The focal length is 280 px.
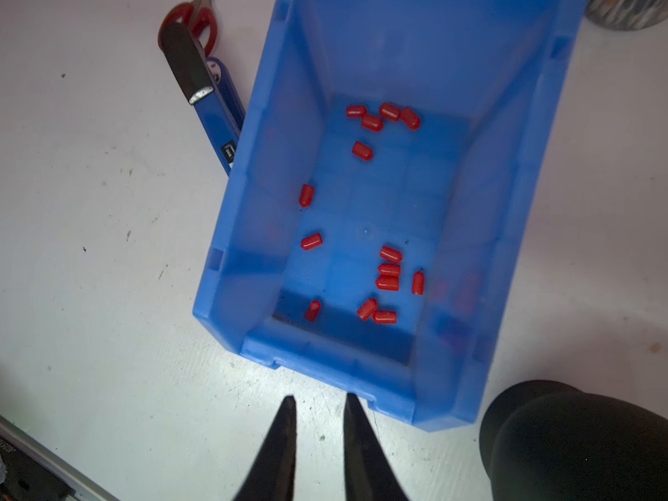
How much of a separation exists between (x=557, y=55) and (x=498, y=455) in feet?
0.679

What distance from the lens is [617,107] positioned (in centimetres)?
23.7

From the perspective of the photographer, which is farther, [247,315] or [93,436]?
[93,436]

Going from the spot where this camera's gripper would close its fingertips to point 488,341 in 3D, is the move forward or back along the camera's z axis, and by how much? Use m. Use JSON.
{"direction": "forward", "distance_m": 0.041}

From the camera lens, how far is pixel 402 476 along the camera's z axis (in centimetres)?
24.2

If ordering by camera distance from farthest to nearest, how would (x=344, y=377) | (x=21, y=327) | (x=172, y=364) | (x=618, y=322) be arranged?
(x=21, y=327), (x=172, y=364), (x=618, y=322), (x=344, y=377)

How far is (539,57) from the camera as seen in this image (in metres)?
0.144

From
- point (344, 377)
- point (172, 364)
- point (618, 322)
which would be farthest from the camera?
point (172, 364)

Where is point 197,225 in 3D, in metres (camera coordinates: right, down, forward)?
(-0.142, -0.024, 0.284)

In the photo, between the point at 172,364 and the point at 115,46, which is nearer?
the point at 172,364

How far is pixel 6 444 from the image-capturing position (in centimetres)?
29.1

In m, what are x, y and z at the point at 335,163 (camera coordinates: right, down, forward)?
(0.000, -0.077, 0.266)

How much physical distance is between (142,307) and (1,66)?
0.353 meters

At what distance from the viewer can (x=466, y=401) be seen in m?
0.135

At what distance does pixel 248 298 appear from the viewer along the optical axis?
204 millimetres

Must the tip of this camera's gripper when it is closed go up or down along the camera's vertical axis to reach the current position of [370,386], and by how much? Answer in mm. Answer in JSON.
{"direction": "down", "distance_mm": 38}

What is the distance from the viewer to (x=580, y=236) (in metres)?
0.234

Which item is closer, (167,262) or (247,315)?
(247,315)

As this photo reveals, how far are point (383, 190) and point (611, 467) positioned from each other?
21.0 cm

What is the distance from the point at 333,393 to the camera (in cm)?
25.5

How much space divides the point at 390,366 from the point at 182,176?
0.269 metres

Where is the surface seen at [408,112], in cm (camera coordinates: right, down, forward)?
(6.6, -11.6, 25.4)

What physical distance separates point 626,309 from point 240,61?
0.402m

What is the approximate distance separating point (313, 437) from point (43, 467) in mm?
298

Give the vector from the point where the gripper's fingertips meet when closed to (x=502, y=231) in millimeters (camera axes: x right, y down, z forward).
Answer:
(84, -59, 43)

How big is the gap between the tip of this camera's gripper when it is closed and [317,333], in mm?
162

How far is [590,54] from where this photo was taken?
9.53 inches
